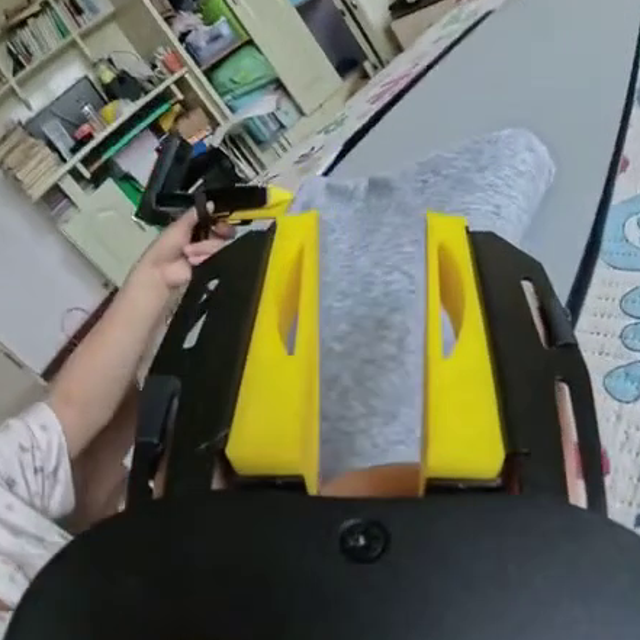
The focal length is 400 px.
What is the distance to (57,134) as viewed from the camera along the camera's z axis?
10.168 feet

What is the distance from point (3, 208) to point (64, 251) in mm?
811

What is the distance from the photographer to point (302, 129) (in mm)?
3932

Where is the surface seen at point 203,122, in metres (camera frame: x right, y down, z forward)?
(-1.191, -1.867, 3.590)

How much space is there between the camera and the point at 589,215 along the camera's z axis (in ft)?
1.326

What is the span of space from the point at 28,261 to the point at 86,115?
66.63 inches

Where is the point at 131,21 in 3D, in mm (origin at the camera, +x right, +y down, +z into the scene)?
(-2060, -2880, 3173)

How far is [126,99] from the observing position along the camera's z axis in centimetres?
327.2

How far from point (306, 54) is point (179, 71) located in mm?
1418

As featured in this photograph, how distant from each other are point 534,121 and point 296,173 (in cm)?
69.4

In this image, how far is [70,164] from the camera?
299.4cm

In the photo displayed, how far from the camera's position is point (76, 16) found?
3021mm

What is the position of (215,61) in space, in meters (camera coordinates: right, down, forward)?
(-1.103, -2.447, 3.378)

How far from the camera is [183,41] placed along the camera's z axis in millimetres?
3235

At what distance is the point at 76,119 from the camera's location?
325.4 cm

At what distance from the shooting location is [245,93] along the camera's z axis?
3.667 metres
